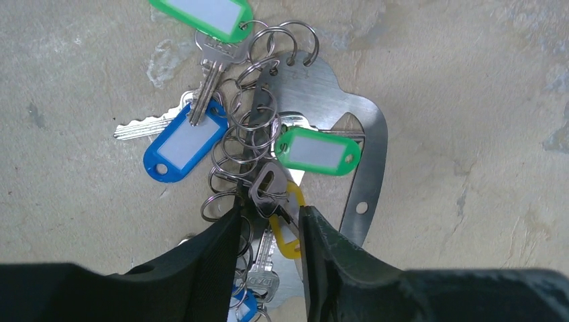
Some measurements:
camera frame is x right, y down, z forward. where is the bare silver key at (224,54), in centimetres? (-3.0, -5.1, 13.7)
